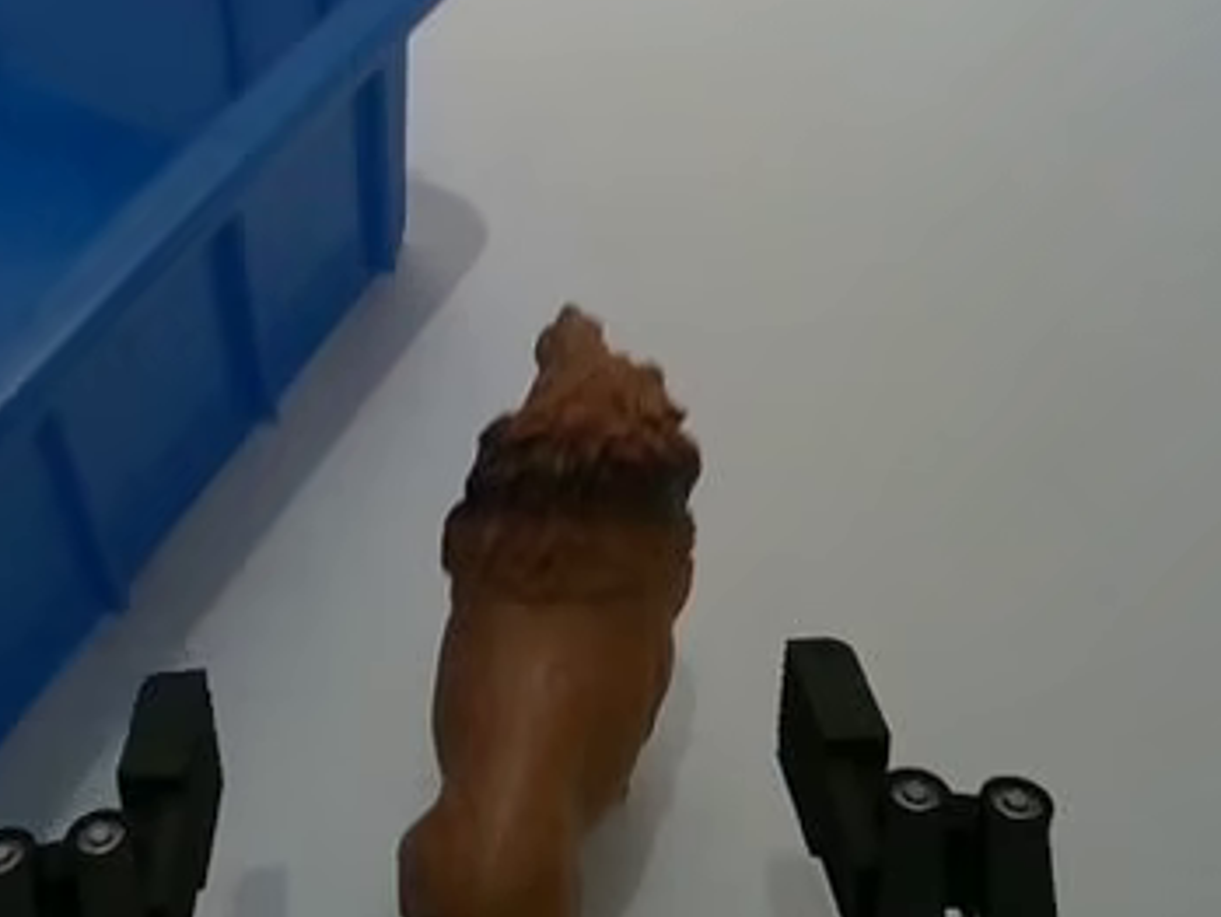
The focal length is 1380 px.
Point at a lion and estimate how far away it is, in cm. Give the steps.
Position in the image: (554, 624)
Edge pixels: (446, 637), (672, 667)
Size in pixels = √((672 − 446)² + (667 − 637)²) = 228 px
Real size ≈ 3.1 cm
Depth = focal length × real size / size in pixels = 1380 × 3.1 / 228 = 18.8 cm
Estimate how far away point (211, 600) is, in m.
0.239
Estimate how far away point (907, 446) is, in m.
0.267
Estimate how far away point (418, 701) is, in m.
0.229
